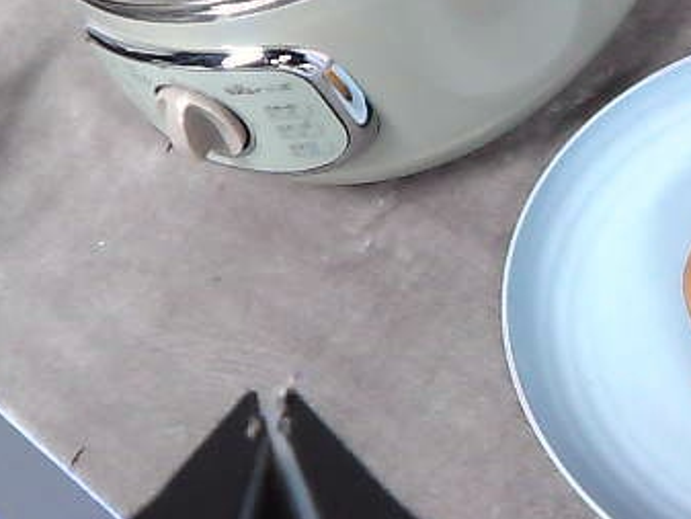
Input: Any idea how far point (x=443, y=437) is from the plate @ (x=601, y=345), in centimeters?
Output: 6.6
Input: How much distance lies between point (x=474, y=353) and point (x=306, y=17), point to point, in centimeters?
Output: 14.5
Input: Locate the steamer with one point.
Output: (x=419, y=17)
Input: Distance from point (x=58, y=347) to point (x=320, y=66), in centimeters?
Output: 21.1
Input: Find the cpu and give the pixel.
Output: cpu not visible
